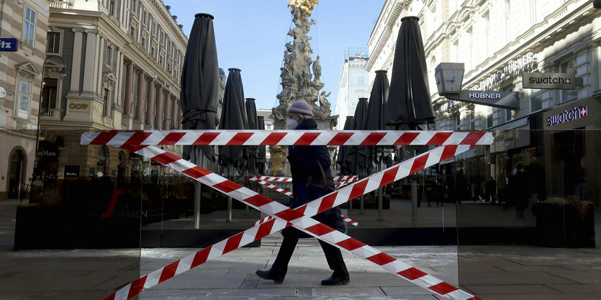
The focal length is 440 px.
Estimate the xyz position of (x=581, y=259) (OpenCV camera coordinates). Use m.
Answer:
(2.36, 0.92, 3.69)

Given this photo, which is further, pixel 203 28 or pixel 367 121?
pixel 367 121

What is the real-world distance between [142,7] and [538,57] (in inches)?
1479

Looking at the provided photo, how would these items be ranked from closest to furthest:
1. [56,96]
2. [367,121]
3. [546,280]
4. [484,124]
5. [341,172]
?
[546,280], [367,121], [341,172], [484,124], [56,96]

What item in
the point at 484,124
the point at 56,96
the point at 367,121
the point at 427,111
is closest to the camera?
the point at 427,111

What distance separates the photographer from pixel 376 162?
46.2 feet

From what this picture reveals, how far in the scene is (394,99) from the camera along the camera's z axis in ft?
26.5

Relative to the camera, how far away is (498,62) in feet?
77.0

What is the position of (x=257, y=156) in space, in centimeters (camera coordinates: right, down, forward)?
(-186, 28, 1894)

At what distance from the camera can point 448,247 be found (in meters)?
7.32

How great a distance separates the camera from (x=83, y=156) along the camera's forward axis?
10.4 ft

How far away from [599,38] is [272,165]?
1970 centimetres

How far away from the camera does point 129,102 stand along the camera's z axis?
4156 cm

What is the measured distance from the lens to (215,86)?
7.99 meters

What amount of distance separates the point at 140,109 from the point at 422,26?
2866 cm

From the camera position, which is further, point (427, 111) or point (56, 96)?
point (56, 96)

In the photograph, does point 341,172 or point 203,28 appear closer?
point 203,28

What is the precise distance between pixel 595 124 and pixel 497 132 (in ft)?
45.9

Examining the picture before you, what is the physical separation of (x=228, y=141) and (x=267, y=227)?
2.19ft

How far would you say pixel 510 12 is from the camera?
22.5 metres

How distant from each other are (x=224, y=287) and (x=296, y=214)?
1545 mm

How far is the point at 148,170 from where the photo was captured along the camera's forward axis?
5.00 m

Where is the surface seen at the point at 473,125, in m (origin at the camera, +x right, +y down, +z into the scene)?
(10.94, -1.54, 27.73)
